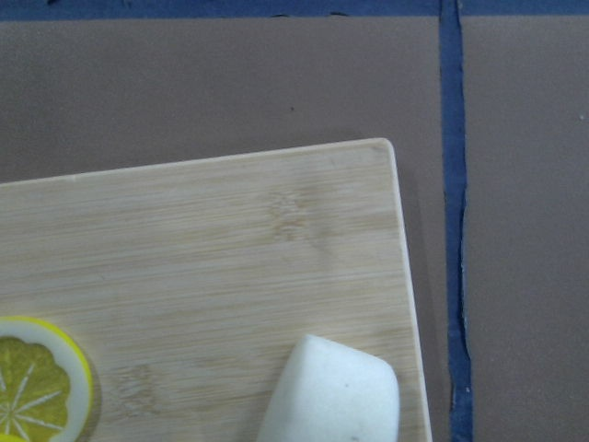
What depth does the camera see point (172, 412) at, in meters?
I'd say 0.157 meters.
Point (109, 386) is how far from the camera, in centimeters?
Approximately 15.6 centimeters.
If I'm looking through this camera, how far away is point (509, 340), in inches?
It's roughly 6.8 inches from the lens.
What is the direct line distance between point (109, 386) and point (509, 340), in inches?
My estimate is 6.2 inches.
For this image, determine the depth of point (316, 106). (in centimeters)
About 17.5 centimeters from the camera.
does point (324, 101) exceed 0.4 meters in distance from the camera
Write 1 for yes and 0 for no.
0
